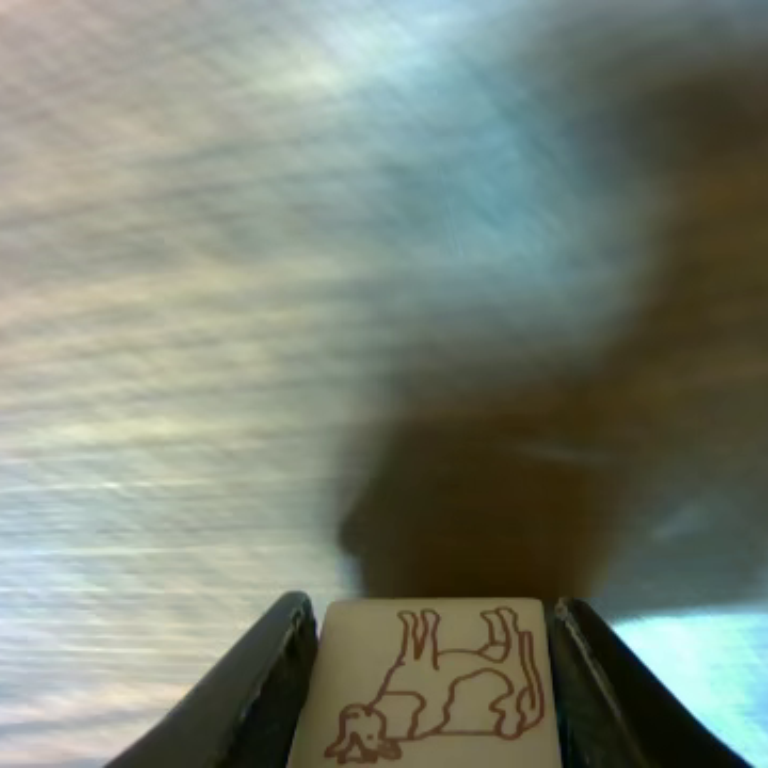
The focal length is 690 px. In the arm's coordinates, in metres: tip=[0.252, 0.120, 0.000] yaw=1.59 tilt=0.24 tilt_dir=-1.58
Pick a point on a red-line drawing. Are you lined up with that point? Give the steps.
Red-line drawing: pixel (483, 683)
Spot straight below the gripper: (429, 635)
Error right in the image ~ 0.009 m
Error up in the image ~ 0.004 m
Image right, in the arm's axes = (cos(yaw), sin(yaw)) = (cos(1.59), sin(1.59)) = (-0.019, 1.000)
Image up, in the arm's axes = (-sin(yaw), cos(yaw)) = (-1.000, -0.019)
Move = error right * image right + error up * image up = 0.009 * (-0.019, 1.000) + 0.004 * (-1.000, -0.019) = (-0.004, 0.009) m
Target = tip + move = (0.252, 0.120) + (-0.004, 0.009) = (0.248, 0.129) m
Distance to move = sqrt((-0.004)**2 + 0.009**2) = 0.010 m
Lined up (within 0.02 m)? 0.010 < 0.02, so yes
